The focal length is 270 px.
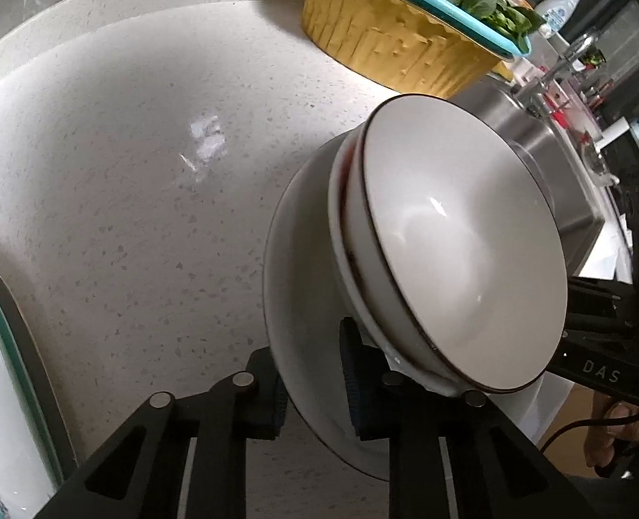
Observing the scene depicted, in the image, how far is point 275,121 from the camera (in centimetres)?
15.5

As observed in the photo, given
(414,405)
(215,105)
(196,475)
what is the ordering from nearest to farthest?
(196,475) < (414,405) < (215,105)

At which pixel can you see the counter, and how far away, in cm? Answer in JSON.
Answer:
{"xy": [125, 172], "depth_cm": 11.5}

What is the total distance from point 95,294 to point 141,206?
0.049 m

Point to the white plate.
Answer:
(293, 283)

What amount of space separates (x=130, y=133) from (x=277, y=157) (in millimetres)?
94

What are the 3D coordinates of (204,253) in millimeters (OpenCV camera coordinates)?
(-53, -3, 119)

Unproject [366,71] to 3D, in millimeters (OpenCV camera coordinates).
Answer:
(41, -164, 195)

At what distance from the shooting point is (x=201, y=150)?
13.3 cm

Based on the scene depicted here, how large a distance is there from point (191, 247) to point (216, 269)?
1.6cm

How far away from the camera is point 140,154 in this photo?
121 mm

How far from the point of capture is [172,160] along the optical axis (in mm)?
126

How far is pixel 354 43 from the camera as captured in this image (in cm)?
17.0

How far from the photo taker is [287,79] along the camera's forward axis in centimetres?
17.2

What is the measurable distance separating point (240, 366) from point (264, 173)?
0.099 metres

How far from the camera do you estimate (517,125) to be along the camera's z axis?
535mm

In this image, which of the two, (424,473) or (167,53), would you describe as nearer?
(424,473)

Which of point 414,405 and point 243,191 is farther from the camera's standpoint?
point 243,191

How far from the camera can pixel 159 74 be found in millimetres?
138
